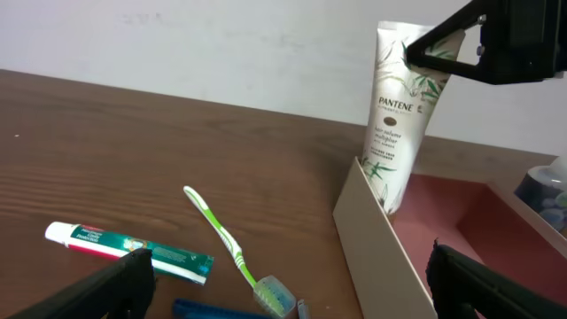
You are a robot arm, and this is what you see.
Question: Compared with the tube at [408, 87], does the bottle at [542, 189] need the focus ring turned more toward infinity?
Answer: yes

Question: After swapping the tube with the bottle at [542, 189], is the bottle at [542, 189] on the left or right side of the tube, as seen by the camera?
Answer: left

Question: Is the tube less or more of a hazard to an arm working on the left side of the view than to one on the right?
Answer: less

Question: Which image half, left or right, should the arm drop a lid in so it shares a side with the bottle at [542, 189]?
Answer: right

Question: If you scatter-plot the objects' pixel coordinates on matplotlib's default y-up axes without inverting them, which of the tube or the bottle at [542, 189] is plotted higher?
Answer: the bottle

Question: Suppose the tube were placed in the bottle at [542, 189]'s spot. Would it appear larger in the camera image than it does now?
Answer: no

